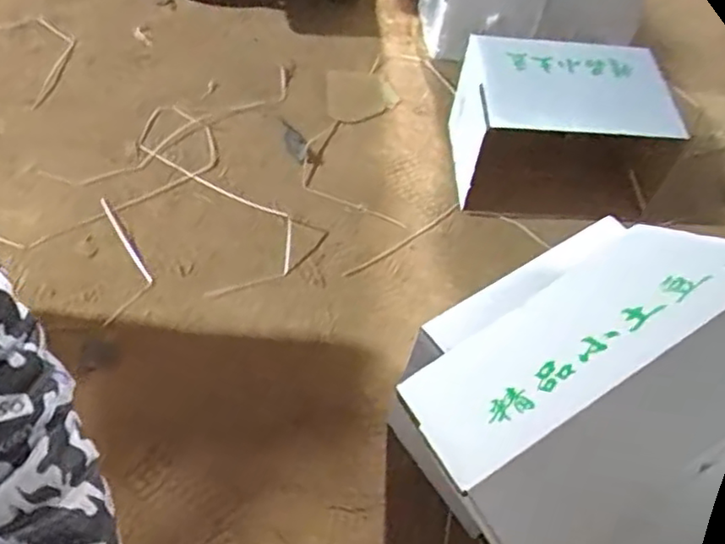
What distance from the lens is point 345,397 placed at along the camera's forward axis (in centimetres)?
114.8

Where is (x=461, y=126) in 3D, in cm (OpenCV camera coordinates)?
(20.7, -30.4, 140.9)

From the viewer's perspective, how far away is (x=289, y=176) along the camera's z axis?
55.33 inches

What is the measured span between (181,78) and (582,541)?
1326 mm

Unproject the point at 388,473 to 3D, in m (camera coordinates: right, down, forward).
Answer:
(0.041, 0.322, 1.082)

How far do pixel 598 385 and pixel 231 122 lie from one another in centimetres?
109.2

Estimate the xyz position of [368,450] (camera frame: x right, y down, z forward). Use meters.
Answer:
(0.010, 0.286, 1.084)

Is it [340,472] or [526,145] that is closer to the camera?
[340,472]

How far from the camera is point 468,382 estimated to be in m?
0.807

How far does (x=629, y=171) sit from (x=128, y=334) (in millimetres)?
1000

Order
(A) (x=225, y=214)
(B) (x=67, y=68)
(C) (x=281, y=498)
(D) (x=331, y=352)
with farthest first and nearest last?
(B) (x=67, y=68) > (A) (x=225, y=214) > (D) (x=331, y=352) > (C) (x=281, y=498)

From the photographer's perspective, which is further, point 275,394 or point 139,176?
point 139,176

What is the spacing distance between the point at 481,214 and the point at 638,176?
31.8 cm

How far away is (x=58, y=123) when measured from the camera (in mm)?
1571

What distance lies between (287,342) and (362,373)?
145 mm

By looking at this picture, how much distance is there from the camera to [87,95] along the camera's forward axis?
1.608 metres

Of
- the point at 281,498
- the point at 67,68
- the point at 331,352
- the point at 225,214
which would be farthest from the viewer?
the point at 67,68

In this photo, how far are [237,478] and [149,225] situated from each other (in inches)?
21.75

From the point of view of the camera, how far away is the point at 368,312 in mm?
1233

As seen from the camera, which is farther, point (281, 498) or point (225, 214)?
point (225, 214)

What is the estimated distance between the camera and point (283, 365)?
1183mm

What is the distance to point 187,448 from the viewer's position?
1081 millimetres

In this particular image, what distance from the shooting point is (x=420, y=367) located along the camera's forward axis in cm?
91.0
